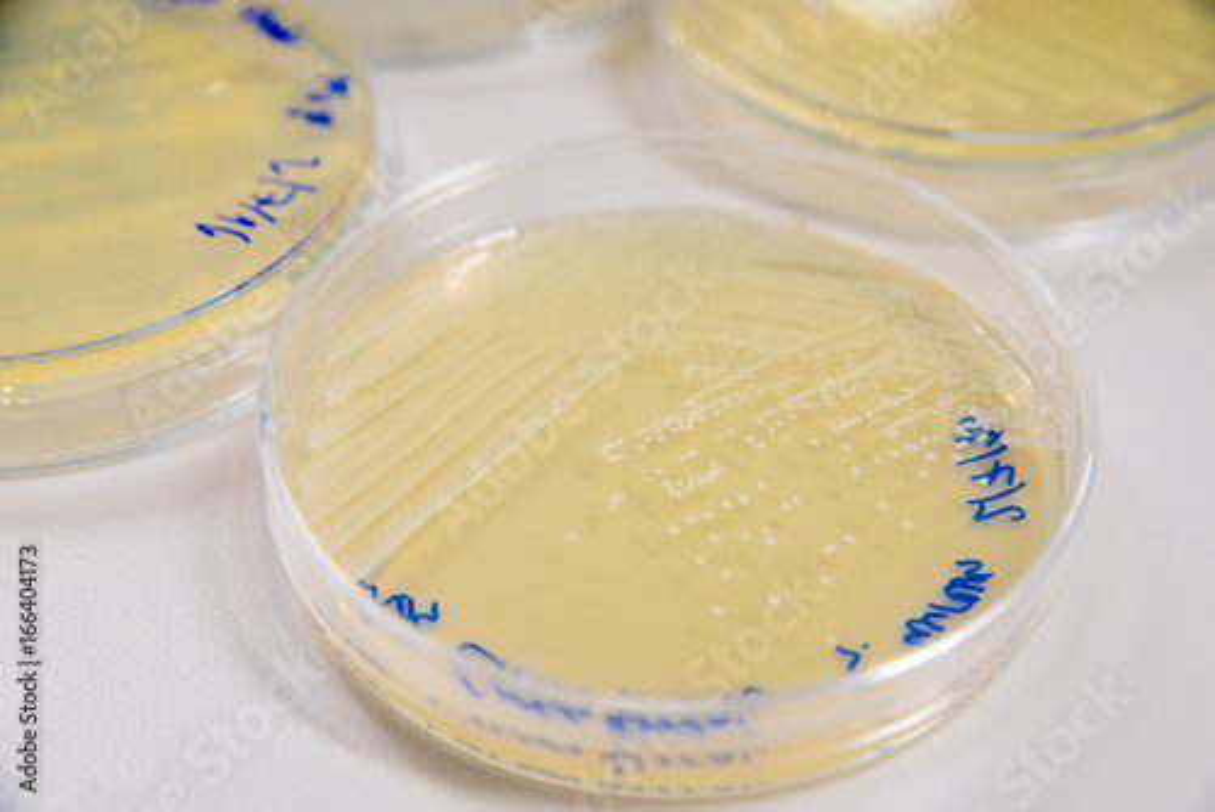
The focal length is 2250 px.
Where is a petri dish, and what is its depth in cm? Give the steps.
Position in the image: (671, 463)
Edge pixels: (263, 455), (1087, 470)
Span in the image = sqrt((1087 - 263)^2 + (470 - 455)^2) = 824 px
Physical span: about 9.2 cm
Depth = focal length * physical span / span in the image = 2250 * 9.2 / 824 = 25.1 cm
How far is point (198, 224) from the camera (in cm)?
27.2
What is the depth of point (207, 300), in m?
0.260
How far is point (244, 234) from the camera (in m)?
0.270
